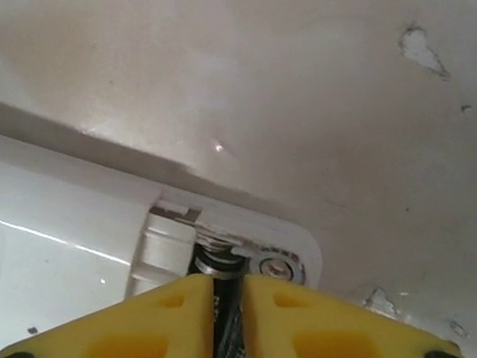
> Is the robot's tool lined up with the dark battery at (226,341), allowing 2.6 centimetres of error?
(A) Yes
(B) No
(A)
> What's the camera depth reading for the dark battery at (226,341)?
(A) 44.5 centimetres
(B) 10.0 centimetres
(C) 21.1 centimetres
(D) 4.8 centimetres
(B)
